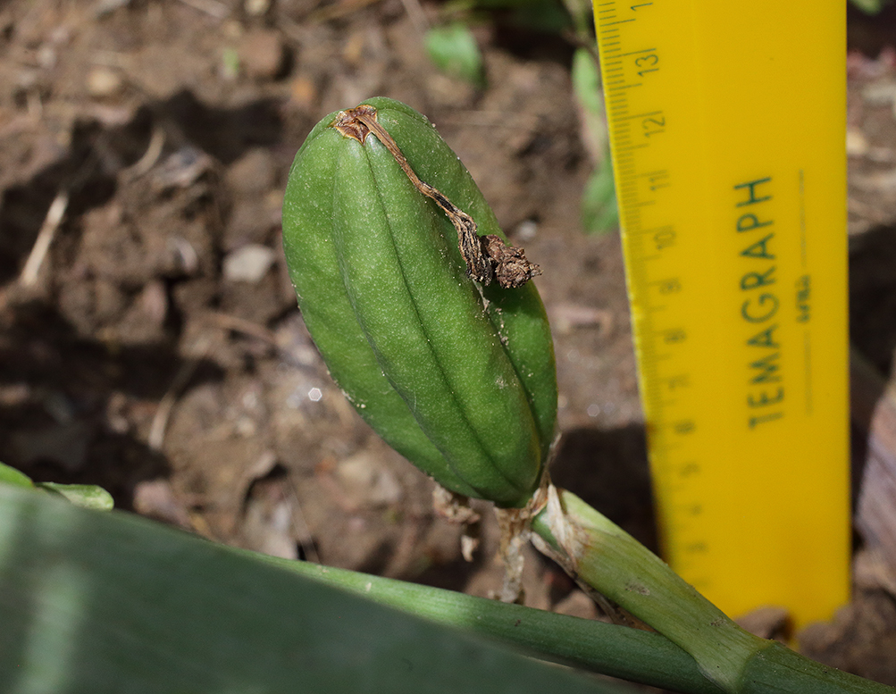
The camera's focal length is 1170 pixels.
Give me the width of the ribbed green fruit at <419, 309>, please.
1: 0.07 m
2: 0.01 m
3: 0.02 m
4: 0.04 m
4: 0.04 m
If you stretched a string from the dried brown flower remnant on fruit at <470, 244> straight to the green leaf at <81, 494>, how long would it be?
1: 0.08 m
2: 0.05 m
1: 0.08 m
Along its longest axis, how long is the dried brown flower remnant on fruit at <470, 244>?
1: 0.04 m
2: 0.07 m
1: 0.04 m
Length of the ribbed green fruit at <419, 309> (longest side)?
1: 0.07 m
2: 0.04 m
1: 0.07 m
